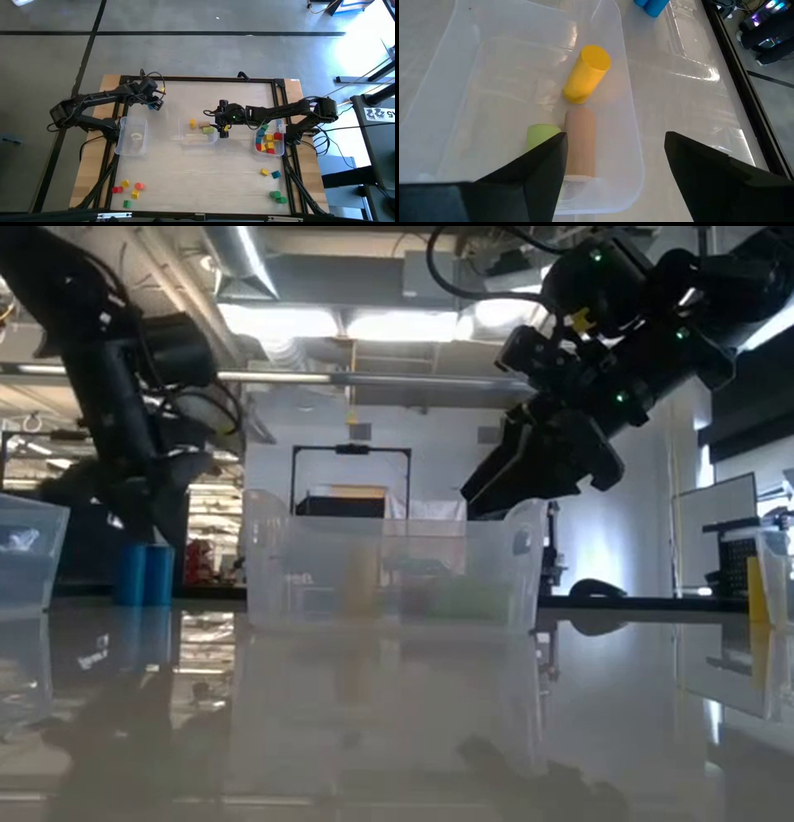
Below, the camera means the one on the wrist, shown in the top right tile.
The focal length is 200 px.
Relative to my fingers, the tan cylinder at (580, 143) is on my left.
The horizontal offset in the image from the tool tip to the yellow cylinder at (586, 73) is 0.7 inches left.
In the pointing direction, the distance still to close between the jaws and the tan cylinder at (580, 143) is 2.1 inches.
